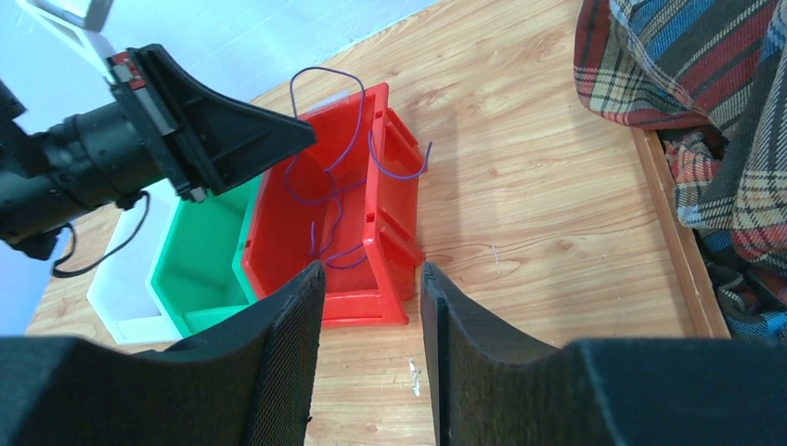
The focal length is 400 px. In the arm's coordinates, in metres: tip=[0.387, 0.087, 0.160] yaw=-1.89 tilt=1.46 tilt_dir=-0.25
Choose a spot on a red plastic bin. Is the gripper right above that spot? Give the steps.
Red plastic bin: at (288, 216)
Spot straight below the gripper: (496, 358)
Error right in the image ~ -0.155 m
Error up in the image ~ 0.130 m
Image right, in the arm's axes = (cos(yaw), sin(yaw)) = (cos(-1.89), sin(-1.89)) = (-0.314, -0.949)
Image up, in the arm's axes = (-sin(yaw), cos(yaw)) = (0.949, -0.314)
Move = error right * image right + error up * image up = -0.155 * (-0.314, -0.949) + 0.130 * (0.949, -0.314) = (0.172, 0.106) m
Goal = tip + move = (0.387, 0.087) + (0.172, 0.106) = (0.559, 0.193) m
Length of the move = sqrt(0.172**2 + 0.106**2) = 0.202 m
Lined up (within 0.02 m)? 0.202 >= 0.02, so no
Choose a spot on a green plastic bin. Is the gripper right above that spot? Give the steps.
Green plastic bin: at (203, 295)
Spot straight below the gripper: (496, 358)
Error right in the image ~ -0.292 m
Error up in the image ~ 0.094 m
Image right, in the arm's axes = (cos(yaw), sin(yaw)) = (cos(-1.89), sin(-1.89)) = (-0.314, -0.949)
Image up, in the arm's axes = (-sin(yaw), cos(yaw)) = (0.949, -0.314)
Move = error right * image right + error up * image up = -0.292 * (-0.314, -0.949) + 0.094 * (0.949, -0.314) = (0.181, 0.248) m
Goal = tip + move = (0.387, 0.087) + (0.181, 0.248) = (0.568, 0.335) m
Length of the move = sqrt(0.181**2 + 0.248**2) = 0.307 m
Lined up (within 0.02 m)? 0.307 >= 0.02, so no
